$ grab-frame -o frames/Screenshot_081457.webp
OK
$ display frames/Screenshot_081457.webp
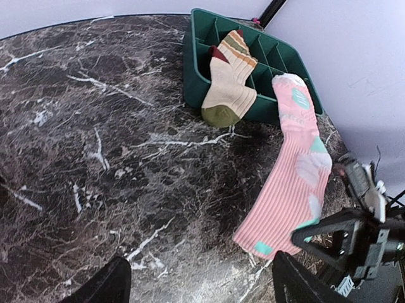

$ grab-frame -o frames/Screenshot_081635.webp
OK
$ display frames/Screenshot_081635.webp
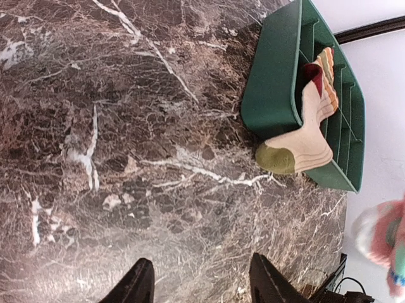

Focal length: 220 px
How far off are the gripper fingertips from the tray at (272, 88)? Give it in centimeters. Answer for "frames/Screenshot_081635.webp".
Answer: 18.9 centimetres
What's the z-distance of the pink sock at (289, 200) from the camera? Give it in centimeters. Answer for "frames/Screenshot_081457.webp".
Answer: 24.0 centimetres
